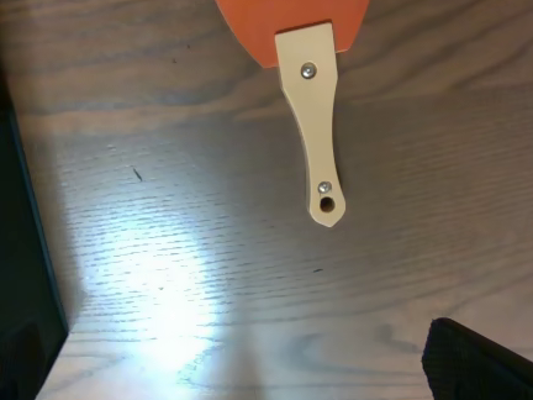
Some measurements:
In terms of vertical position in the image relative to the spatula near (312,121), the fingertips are further down.
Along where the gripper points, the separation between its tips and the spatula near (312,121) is 177 millimetres.
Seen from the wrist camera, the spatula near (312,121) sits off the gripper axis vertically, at 15 millimetres up.
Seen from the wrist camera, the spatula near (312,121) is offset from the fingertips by 50 millimetres right.
